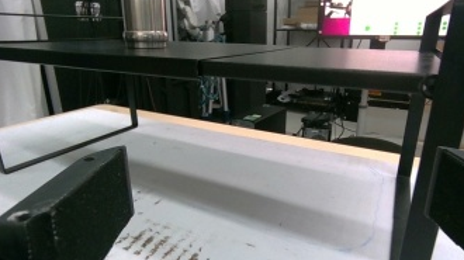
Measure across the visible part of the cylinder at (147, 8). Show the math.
True size: about 3.8 cm
Opposite edges: (123, 10), (164, 7)
Size in pixels = sqrt((164 - 123)^2 + (10 - 7)^2) = 41 px
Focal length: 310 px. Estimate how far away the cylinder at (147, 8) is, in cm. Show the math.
Depth = focal length * true size / size in pixels = 310 * 3.8 / 41 = 28.7 cm
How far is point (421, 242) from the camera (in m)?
0.159
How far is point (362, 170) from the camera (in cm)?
37.8
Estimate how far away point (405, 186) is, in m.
0.337
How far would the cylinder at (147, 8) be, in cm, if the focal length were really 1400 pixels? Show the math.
Depth = focal length * true size / size in pixels = 1400 * 3.8 / 41 = 129.8 cm
